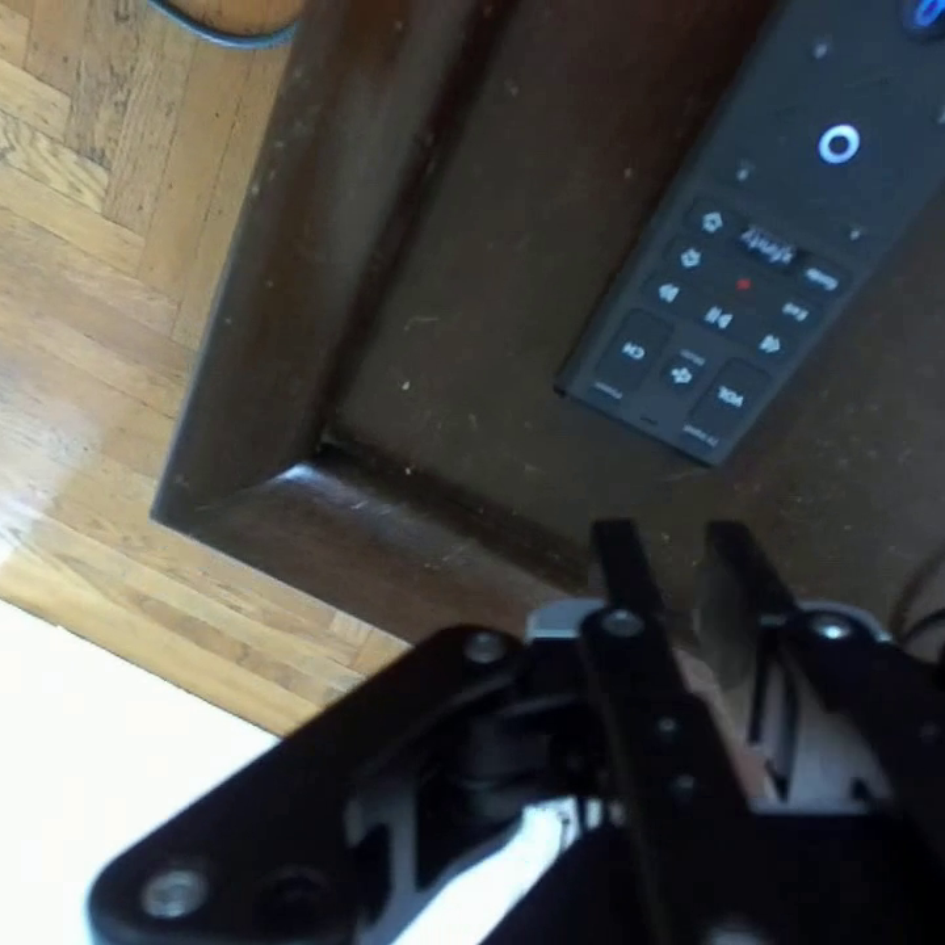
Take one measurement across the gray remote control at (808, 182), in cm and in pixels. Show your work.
Actual size ≈ 4.4 cm
Edges: (721, 113), (889, 247)
Size in pixels = √((889 - 721)² + (247 - 113)²) = 215 px
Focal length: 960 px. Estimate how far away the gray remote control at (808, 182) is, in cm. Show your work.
Distance = focal length × actual size / size in pixels = 960 × 4.4 / 215 = 19.6 cm
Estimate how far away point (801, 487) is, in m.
0.255
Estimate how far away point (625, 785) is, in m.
0.089
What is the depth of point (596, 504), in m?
0.272
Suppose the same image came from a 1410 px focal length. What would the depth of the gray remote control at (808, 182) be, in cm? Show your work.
Distance = focal length × actual size / size in pixels = 1410 × 4.4 / 215 = 28.9 cm
